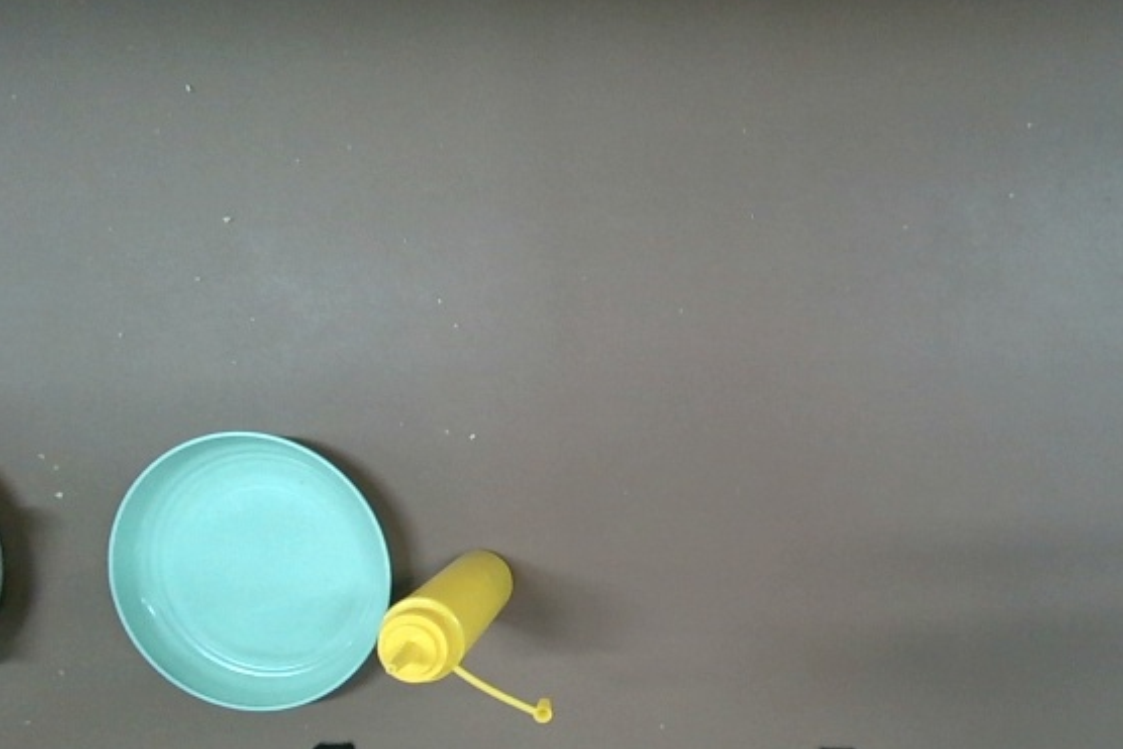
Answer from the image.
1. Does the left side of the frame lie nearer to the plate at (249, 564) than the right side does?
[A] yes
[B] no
A
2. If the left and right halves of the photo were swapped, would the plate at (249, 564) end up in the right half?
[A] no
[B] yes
B
